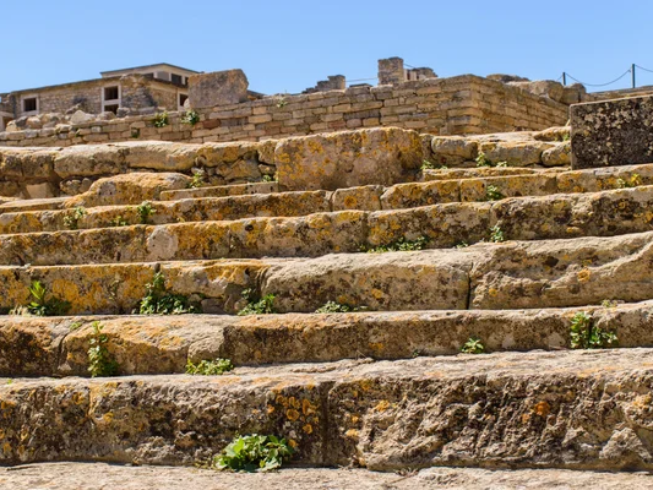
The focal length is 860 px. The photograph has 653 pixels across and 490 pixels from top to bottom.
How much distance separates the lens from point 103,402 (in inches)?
150

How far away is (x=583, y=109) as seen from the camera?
18.1 feet

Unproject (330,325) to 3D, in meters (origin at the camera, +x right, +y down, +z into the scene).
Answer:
(0.02, 0.38, 4.05)

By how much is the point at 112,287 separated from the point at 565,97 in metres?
13.3

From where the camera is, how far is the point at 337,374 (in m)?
3.69

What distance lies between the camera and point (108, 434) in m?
3.78

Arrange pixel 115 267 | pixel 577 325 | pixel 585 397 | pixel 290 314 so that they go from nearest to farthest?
pixel 585 397
pixel 577 325
pixel 290 314
pixel 115 267

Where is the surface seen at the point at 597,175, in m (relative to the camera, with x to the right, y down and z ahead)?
(1.61, -0.41, 5.09)

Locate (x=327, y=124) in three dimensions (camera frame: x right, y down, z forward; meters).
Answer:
(0.02, -2.03, 14.38)

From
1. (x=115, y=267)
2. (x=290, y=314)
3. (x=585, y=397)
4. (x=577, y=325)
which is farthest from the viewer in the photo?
(x=115, y=267)

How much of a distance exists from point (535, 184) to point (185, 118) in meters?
10.9

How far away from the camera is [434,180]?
19.4 feet

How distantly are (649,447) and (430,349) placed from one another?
117 centimetres

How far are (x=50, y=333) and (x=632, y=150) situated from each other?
3646 mm

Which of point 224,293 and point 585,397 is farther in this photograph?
point 224,293

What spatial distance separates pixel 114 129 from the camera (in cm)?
1511

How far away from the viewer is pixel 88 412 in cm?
383

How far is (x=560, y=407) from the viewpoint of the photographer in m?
3.08

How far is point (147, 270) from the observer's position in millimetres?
5014

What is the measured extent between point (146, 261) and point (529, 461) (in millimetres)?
3156

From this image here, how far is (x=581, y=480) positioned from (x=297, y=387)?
1.19 metres

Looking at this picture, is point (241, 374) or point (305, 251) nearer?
point (241, 374)
